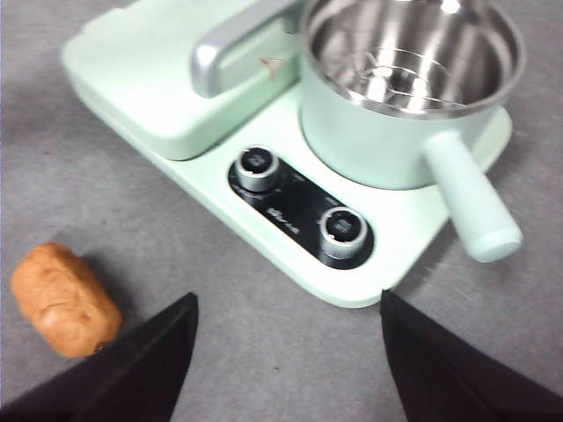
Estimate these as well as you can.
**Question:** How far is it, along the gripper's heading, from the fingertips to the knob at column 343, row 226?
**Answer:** 15 centimetres

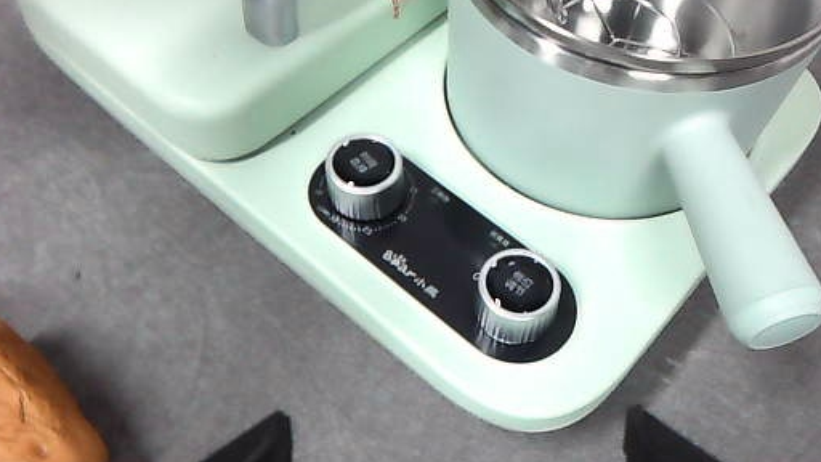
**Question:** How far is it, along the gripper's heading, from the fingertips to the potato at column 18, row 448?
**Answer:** 13 centimetres

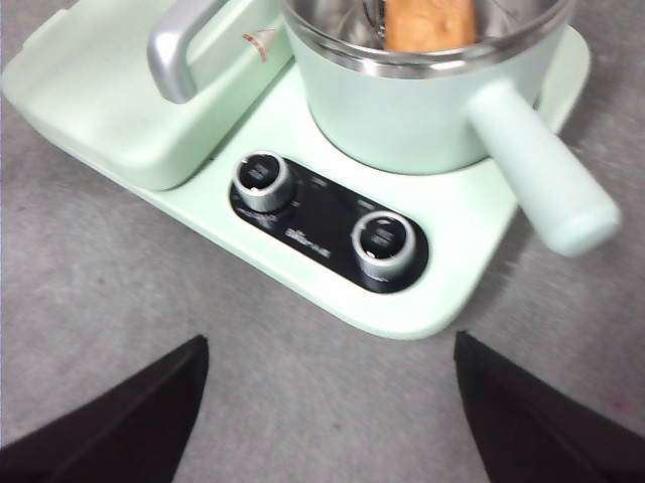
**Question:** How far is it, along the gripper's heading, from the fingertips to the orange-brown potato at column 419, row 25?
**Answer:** 15 centimetres

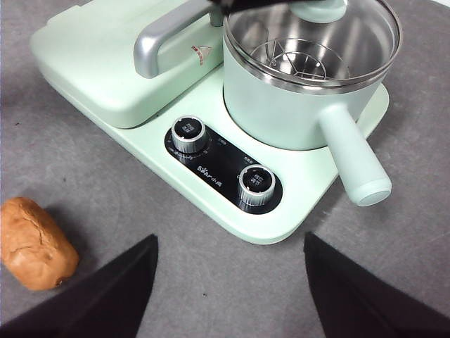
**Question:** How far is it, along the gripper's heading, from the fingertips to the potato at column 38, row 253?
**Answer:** 12 centimetres

